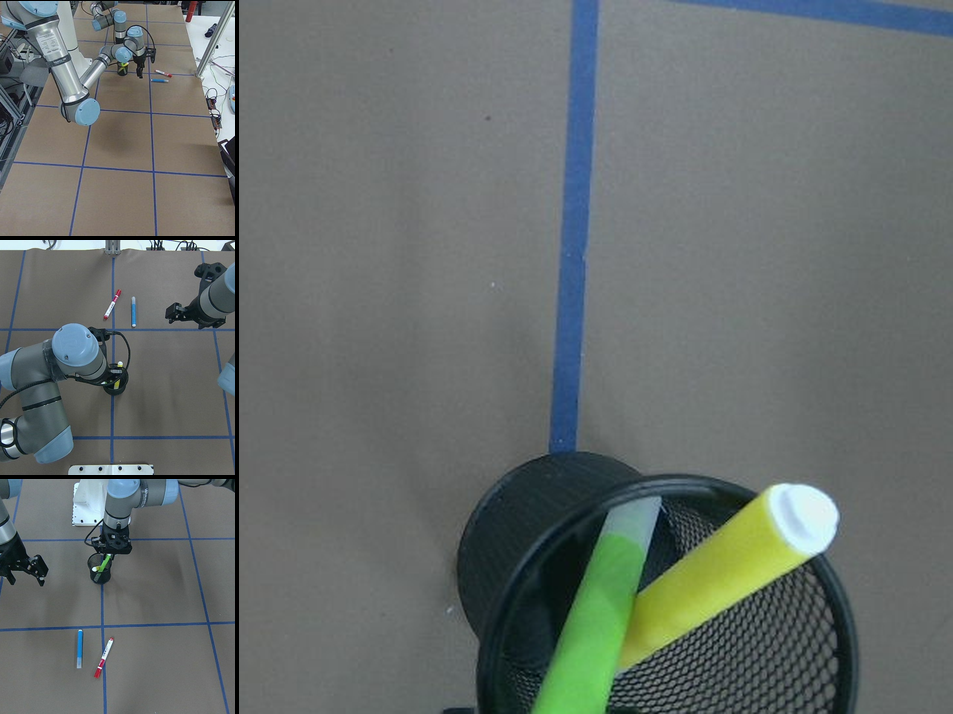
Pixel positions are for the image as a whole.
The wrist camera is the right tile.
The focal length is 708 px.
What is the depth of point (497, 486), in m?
0.251
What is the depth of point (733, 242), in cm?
26.5
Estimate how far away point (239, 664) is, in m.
0.240
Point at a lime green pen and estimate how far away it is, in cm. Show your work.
Position in the image: (592, 626)
Edges: (571, 607), (627, 628)
Apparent size = sqrt((627 - 571)^2 + (628 - 607)^2) = 60 px
Physical size: about 1.5 cm
Distance from the camera = focal length * physical size / apparent size = 708 * 1.5 / 60 = 17.7 cm
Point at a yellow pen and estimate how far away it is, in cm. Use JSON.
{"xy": [721, 580], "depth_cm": 16.0}
